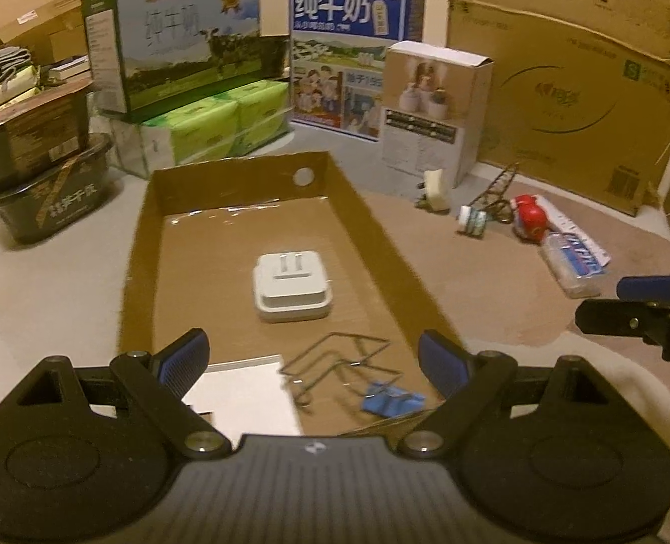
**From the camera, how far is the spot at column 384, row 20 (mm)? Write numbers in words.**
Four hundred eighty-two millimetres.

**Answer this for the image: the spot at column 486, row 205 closer to the camera than the spot at column 306, row 139?**
Yes.

**For the spot at column 597, row 70 and the spot at column 522, row 341, whose distance to the camera is larger?**
The spot at column 597, row 70.

**Which lies at the greater depth: the spot at column 241, row 390 or the spot at column 621, row 338?**
The spot at column 621, row 338.

**I want to know how far the spot at column 306, row 139 is from the spot at column 522, row 341. Answer in mm. Write numbers in words.**
Four hundred eighty-one millimetres.

**For the log: distance between the spot at column 621, row 338 and the spot at column 486, row 205 (mm)? Write numbers in words.**
Two hundred thirty-four millimetres.

**how far is the spot at column 384, row 20 from the spot at column 241, row 390 in real life
Answer in mm. Write numbers in words.**
Five hundred forty-five millimetres.

